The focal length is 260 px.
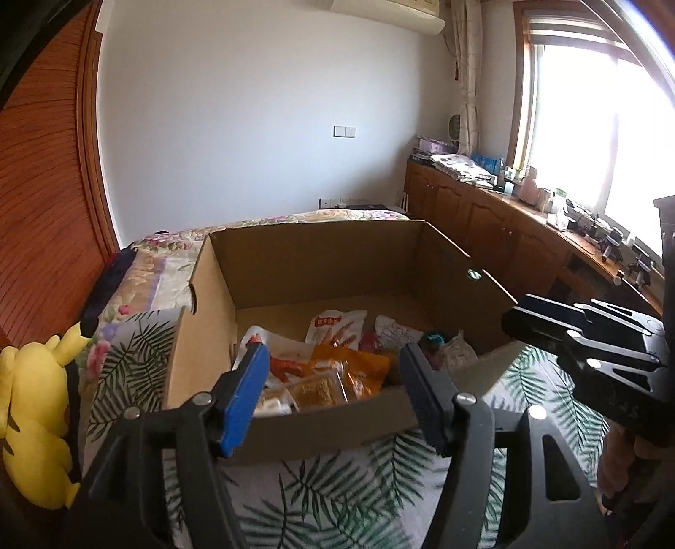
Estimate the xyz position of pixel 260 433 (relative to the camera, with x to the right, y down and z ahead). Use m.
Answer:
(-0.047, 0.094, 0.135)

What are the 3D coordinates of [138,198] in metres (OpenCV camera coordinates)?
(-1.533, -0.638, 1.506)

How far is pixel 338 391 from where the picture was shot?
0.223 m

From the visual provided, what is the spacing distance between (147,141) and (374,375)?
6.782ft

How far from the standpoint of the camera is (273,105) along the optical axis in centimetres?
148.7

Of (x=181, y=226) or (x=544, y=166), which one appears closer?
(x=544, y=166)

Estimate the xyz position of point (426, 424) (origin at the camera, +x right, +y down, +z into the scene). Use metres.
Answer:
(0.032, 0.050, 0.076)

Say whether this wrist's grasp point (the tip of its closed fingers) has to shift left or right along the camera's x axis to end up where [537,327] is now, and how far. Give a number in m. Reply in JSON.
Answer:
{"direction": "right", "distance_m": 0.111}

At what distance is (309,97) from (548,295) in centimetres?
196.2

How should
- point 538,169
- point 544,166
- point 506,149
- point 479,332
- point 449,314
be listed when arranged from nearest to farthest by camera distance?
point 479,332 < point 449,314 < point 538,169 < point 544,166 < point 506,149

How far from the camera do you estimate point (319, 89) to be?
150.3cm

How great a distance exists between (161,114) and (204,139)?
1.364ft

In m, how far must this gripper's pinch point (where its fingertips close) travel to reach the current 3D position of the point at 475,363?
0.106

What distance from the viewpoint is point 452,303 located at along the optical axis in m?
0.315

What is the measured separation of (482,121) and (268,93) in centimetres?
162.8

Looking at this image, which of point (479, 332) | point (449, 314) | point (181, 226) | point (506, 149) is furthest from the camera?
point (181, 226)

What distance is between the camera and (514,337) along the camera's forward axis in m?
0.124

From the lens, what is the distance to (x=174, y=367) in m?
0.138

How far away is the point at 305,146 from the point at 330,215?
81.8 centimetres

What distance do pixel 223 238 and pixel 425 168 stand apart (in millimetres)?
1928

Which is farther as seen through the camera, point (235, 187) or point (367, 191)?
point (367, 191)

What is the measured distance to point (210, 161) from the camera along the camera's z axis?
1580mm

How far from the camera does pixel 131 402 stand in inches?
8.20

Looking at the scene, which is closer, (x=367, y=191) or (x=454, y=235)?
(x=454, y=235)

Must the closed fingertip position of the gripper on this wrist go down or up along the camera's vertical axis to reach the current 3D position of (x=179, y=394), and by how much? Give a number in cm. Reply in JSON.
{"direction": "down", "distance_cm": 3.8}

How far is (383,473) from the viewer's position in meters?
0.190

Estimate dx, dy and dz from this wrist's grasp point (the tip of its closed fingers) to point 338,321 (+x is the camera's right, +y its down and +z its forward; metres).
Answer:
(0.003, 0.017, 0.199)
